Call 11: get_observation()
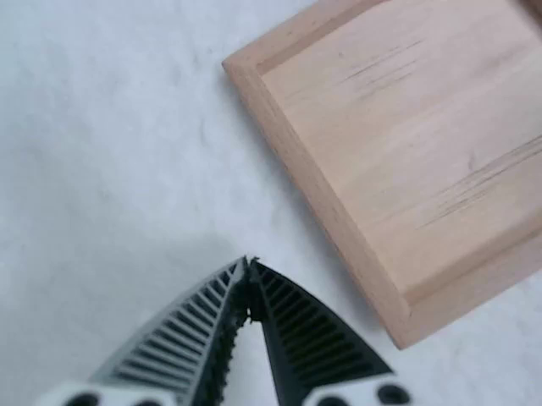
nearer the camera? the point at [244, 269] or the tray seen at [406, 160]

The point at [244, 269]

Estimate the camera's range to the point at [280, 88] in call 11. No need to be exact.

149 mm

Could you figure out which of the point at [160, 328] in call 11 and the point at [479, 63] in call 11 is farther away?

The point at [479, 63] in call 11

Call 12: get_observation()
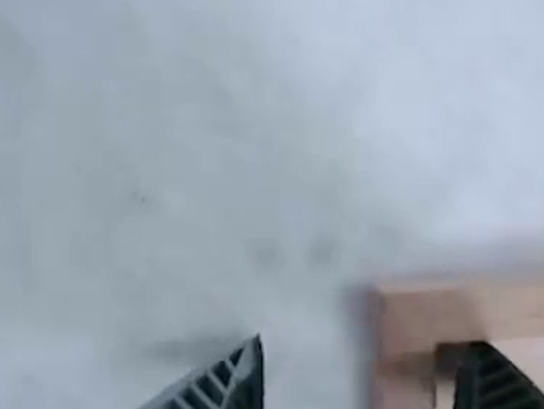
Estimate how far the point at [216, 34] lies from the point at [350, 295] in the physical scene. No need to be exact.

48 mm

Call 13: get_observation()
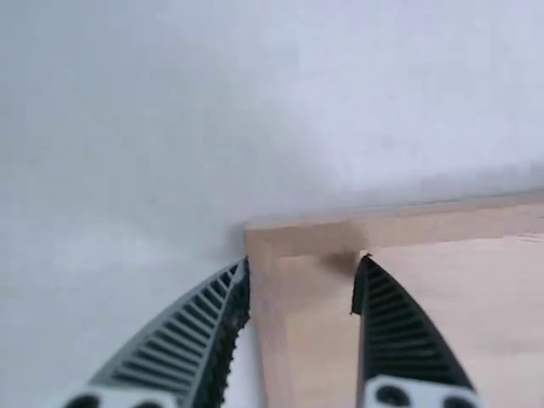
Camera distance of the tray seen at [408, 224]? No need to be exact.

133 mm

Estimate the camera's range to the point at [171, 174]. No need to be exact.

131 mm

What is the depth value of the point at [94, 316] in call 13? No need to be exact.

146 mm

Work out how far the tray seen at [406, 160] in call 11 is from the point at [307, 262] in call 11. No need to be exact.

52 mm

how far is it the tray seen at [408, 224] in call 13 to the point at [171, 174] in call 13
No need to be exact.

83 mm

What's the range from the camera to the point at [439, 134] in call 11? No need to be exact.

142 mm

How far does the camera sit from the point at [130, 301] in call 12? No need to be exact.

113 mm

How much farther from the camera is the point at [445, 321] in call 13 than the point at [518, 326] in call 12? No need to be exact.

32 mm

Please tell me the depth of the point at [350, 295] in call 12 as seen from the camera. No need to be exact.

114 mm

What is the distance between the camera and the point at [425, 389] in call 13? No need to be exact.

76 mm

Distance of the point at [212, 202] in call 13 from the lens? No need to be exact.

134 mm

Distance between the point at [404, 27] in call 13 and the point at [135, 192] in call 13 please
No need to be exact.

102 mm

